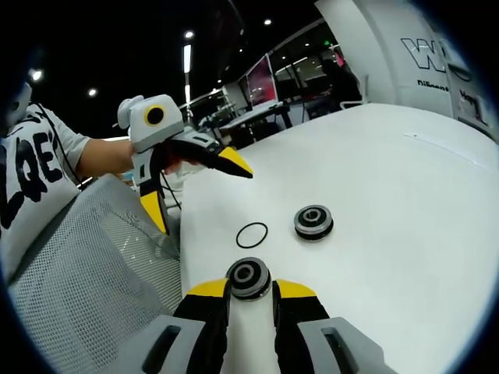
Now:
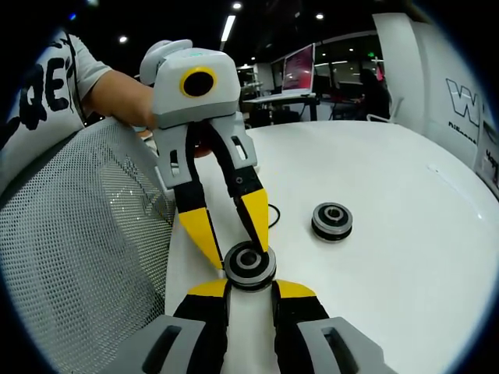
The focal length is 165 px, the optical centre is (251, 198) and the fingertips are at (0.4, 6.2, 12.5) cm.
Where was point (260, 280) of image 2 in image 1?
[256, 289]
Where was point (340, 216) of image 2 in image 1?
[318, 216]
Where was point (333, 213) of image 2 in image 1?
[311, 215]
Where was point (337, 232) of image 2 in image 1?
[319, 231]
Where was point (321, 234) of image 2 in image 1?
[305, 236]
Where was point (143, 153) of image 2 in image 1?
[137, 201]
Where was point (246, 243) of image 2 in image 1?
[241, 260]
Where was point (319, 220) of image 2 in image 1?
[300, 225]
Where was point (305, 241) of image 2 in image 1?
[292, 245]
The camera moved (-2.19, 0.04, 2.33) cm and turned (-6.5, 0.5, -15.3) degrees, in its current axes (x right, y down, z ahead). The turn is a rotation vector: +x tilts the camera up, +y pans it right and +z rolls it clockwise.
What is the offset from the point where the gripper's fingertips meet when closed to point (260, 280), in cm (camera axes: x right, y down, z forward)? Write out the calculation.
In image 1: (256, 289)
Lens distortion: too large to triangulate
Depth by eye ≈ 10.8 cm
Right of the camera ≈ 0.7 cm
Down from the camera ≈ 5.8 cm
From the fingertips = (right, down, depth) − fingertips = (0.7, 5.8, 10.8) − (0.4, 6.2, 12.5) = (0.3, -0.4, -1.7) cm
If I closed now, would that point be between the fingertips? yes
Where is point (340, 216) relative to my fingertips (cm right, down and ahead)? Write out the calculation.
In image 1: (318, 216)
Lens distortion: too large to triangulate
Depth by eye ≈ 13.9 cm
Right of the camera ≈ 8.4 cm
Down from the camera ≈ 1.7 cm
From the fingertips = (right, down, depth) − fingertips = (8.4, 1.7, 13.9) − (0.4, 6.2, 12.5) = (8.0, -4.5, 1.4) cm
If I closed now, would that point be between the fingertips? no
